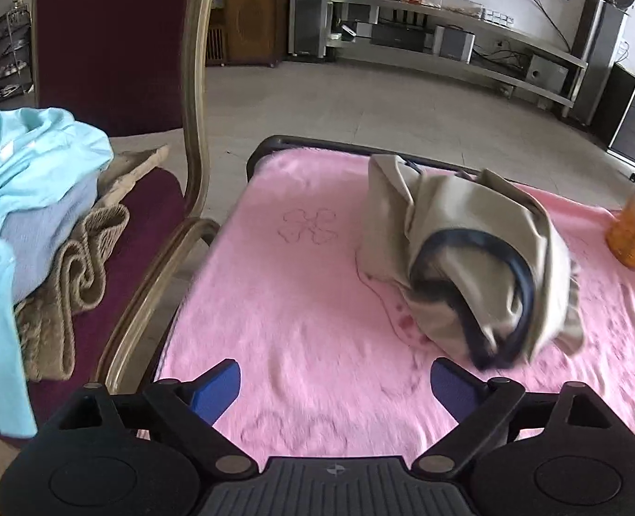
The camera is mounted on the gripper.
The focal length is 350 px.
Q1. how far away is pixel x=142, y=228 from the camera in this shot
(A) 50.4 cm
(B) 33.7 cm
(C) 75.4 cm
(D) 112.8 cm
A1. B

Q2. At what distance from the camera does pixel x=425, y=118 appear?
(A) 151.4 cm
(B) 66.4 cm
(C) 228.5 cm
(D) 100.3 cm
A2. A

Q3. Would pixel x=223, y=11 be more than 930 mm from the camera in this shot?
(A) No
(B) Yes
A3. B

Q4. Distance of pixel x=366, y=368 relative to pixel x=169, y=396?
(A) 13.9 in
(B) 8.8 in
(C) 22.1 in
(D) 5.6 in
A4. B

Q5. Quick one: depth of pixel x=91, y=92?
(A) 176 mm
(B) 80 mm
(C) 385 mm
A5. C

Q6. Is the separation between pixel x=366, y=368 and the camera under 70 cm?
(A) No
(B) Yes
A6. B

